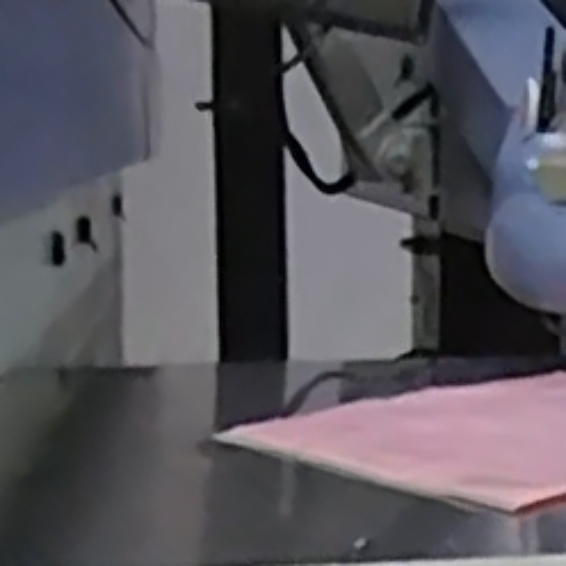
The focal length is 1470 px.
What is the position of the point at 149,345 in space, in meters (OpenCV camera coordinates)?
(-0.208, 0.098, 2.310)

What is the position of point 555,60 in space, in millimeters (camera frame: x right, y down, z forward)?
(238, -194, 1273)

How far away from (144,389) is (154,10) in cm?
78.9

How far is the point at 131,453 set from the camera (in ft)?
4.100

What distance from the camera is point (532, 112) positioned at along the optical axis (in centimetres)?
127.3

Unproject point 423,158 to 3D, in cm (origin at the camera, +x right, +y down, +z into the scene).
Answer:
(16.4, -14.5, 170.7)

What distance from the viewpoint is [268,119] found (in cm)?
210.0

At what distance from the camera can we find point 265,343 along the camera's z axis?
7.568ft

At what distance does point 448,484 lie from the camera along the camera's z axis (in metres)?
0.706

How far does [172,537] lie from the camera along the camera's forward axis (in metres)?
1.314

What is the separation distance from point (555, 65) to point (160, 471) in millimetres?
494

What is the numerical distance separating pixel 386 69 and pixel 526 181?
594 millimetres

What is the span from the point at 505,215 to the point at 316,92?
18.45 inches

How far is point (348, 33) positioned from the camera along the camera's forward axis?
1566 millimetres

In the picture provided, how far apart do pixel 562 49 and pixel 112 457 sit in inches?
20.52

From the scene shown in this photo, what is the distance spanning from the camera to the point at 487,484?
0.695m

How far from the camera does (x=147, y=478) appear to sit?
4.198ft
